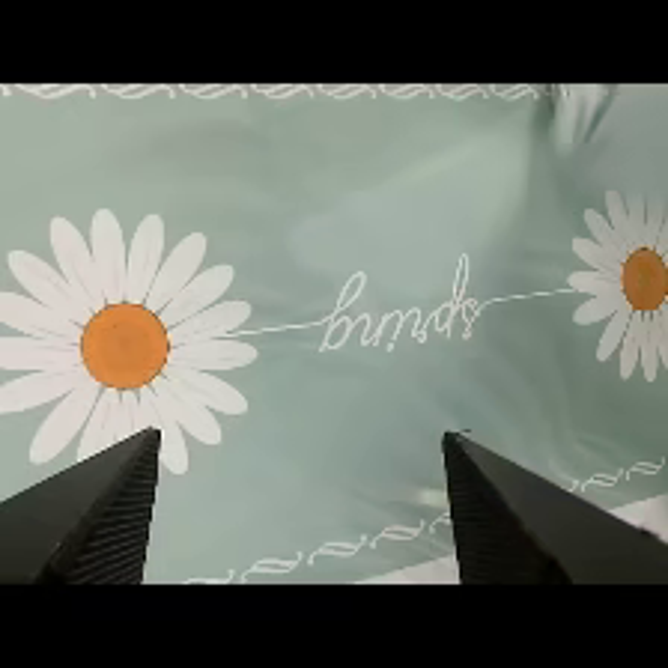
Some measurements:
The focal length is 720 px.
How much further from the lens than the spot at x=186, y=481 is the spot at x=562, y=371 (cm)?
Answer:
9.0 cm.
What's the distance from my viewpoint to the spot at x=237, y=544 (cm)?
Answer:
33.0 cm.
What distance separates the spot at x=108, y=317 from the spot at x=237, y=544 (cm)?
Answer:
11.8 cm.
The spot at x=472, y=204 and the spot at x=108, y=317: which is further from the camera?
Answer:
The spot at x=472, y=204.
What depth would a depth sensor at the camera report for the spot at x=514, y=487 (cm)?
Answer:
9.7 cm.
Using depth, how far is the spot at x=568, y=478 from the spot at x=562, y=371 (cm)?
Answer:
6.2 cm.
How far into the scene is the spot at x=568, y=478, counting from the camera (cm)?
Answer:
41.2 cm.
Let me check the distance from the spot at x=186, y=481 to the spot at x=514, y=487. I need it in cm.
Answer:
24.3 cm.
